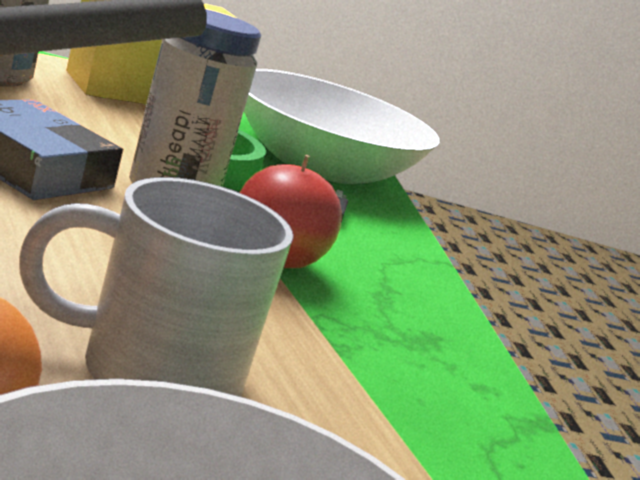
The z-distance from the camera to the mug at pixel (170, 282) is 15 inches.
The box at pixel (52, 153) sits 22 inches from the camera.
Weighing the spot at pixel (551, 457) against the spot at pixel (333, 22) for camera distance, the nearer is the spot at pixel (551, 457).
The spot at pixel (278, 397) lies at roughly 18 inches from the camera.
